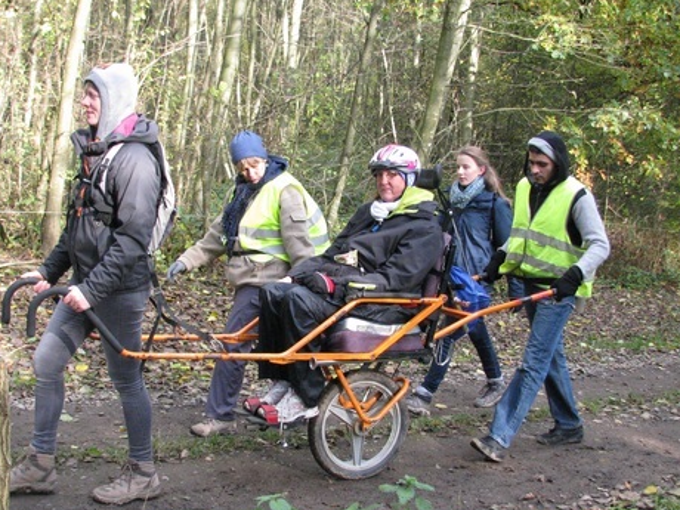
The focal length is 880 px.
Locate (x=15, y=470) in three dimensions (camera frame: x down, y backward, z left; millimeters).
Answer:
(1218, -4903, 1830)

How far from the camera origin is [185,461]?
225 inches

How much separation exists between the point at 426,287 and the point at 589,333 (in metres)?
6.57

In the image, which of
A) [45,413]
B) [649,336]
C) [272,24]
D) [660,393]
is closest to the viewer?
[45,413]

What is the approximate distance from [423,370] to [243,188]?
341 centimetres

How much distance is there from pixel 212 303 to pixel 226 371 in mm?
4181

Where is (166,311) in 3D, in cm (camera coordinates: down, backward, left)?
(33, -516, 103)

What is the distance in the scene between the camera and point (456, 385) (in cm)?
844

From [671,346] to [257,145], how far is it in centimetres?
713

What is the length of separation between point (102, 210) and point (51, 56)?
781cm

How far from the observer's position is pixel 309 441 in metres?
5.52

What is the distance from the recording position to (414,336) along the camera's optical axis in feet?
19.0

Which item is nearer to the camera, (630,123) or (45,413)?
(45,413)

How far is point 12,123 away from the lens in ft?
37.2

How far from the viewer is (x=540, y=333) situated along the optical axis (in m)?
6.24

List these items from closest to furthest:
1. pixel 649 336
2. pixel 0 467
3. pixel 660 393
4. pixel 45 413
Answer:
pixel 0 467, pixel 45 413, pixel 660 393, pixel 649 336

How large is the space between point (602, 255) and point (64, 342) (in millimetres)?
3522

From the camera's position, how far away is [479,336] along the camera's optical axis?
7.59m

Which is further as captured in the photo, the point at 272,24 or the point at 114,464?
the point at 272,24

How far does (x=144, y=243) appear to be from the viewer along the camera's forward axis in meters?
4.66

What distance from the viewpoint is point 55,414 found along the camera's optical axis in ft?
16.2

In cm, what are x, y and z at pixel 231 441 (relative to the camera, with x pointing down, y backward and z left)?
(131, -611, 76)

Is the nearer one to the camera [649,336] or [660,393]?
[660,393]
